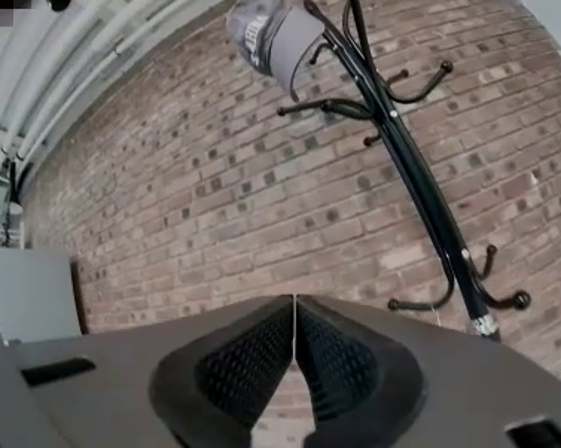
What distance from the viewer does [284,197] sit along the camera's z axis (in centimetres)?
71.8

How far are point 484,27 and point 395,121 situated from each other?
80.3cm

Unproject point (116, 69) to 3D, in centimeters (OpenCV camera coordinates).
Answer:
(-116.6, -100.4, 114.7)

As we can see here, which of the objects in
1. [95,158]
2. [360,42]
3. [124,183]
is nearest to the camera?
[360,42]

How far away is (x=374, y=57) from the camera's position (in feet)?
2.024

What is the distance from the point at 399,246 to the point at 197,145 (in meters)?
0.822

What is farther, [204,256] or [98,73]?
[98,73]

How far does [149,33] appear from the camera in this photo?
0.983 m

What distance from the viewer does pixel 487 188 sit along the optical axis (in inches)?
19.81

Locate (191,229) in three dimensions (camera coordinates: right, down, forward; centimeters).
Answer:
(-33.9, 2.9, 84.5)

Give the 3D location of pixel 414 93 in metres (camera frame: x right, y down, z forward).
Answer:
(0.435, -0.411, 0.574)

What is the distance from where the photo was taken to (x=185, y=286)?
2.779 feet

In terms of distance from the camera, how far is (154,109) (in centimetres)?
97.8

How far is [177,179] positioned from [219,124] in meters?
0.284

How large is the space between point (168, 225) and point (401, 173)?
0.858m

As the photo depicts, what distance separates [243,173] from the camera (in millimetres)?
775

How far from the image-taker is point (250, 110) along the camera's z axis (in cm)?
77.6

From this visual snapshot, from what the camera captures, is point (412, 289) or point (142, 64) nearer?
point (412, 289)

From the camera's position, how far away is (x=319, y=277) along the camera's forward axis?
2.210ft

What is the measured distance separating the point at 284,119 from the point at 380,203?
42.7cm

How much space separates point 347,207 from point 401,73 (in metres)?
0.498

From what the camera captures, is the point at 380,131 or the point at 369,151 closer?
the point at 380,131

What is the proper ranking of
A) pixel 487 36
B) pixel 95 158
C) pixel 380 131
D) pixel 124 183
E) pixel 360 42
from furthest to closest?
pixel 95 158 → pixel 124 183 → pixel 487 36 → pixel 380 131 → pixel 360 42
